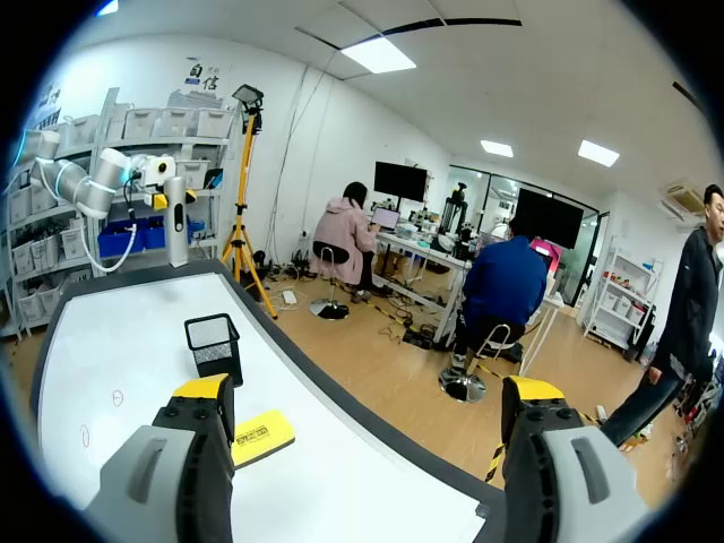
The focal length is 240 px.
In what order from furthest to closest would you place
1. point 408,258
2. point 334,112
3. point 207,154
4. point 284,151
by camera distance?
point 408,258
point 334,112
point 284,151
point 207,154

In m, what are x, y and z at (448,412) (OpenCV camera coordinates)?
(0.498, 0.836, 1.246)

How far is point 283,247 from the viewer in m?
2.829

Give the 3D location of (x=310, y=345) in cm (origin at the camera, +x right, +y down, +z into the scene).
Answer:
(-42.1, 50.2, 166.5)

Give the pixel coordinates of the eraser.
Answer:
(264, 436)

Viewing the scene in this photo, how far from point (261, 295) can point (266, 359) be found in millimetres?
1768

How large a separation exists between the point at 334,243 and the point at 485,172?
5018mm

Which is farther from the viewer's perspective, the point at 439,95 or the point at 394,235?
the point at 439,95

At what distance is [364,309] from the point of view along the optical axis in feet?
7.699

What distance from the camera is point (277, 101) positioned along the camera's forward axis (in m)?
2.015

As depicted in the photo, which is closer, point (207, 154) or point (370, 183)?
point (207, 154)

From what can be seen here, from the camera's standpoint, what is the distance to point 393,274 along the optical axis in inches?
128.96

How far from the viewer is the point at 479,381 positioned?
1.509 meters

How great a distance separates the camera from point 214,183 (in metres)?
1.538

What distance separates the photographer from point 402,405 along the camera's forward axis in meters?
1.276

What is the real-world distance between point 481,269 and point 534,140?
3.351m

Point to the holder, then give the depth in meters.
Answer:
[214,345], 0.261 meters

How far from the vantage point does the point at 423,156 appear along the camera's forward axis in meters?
4.437

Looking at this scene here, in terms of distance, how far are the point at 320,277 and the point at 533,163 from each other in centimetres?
470.0
